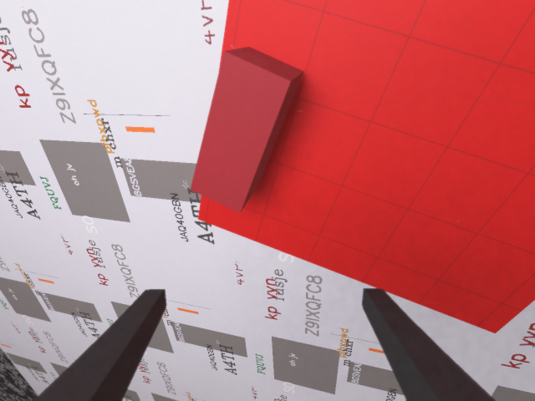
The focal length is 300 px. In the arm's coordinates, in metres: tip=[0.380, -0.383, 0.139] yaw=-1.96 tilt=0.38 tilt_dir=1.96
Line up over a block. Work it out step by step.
Block: pixel (242, 124)
Where the gripper would land: (306, 181)
Error right in the image ≈ -0.030 m
Error up in the image ≈ 0.045 m
Image right, in the arm's axes = (cos(yaw), sin(yaw)) = (cos(-1.96), sin(-1.96)) = (-0.379, -0.925)
Image up, in the arm's axes = (-sin(yaw), cos(yaw)) = (0.925, -0.379)
Move = error right × image right + error up × image up = -0.030 × (-0.379, -0.925) + 0.045 × (0.925, -0.379) = (0.053, 0.011) m
Goal = tip + move = (0.380, -0.383) + (0.053, 0.011) = (0.433, -0.372) m
Distance to move = √(0.053² + 0.011²) = 0.054 m
Lined up before moving (within 0.02 m)? 0.054 ≥ 0.02, so no
